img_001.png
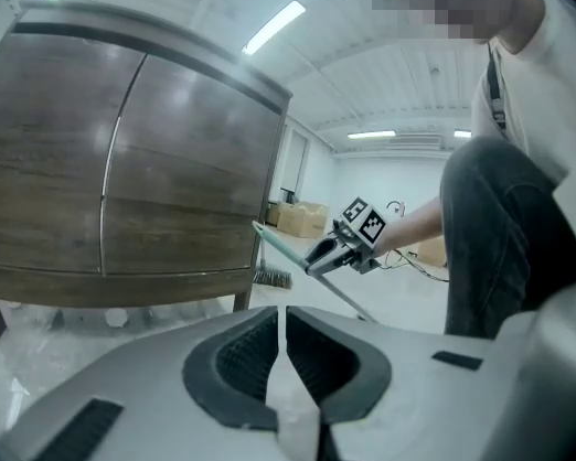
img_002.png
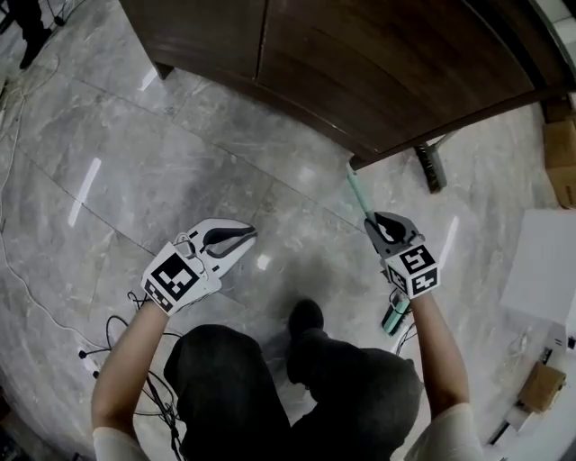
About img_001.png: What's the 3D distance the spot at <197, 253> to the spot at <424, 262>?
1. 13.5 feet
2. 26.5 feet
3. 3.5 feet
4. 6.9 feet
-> 1
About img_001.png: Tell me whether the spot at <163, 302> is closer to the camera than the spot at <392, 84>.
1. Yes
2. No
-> 1
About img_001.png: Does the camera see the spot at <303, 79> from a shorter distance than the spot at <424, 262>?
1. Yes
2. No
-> 1
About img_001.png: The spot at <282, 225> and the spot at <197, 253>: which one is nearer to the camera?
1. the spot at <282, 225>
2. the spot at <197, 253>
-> 2
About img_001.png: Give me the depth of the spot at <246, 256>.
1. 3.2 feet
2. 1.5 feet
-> 2
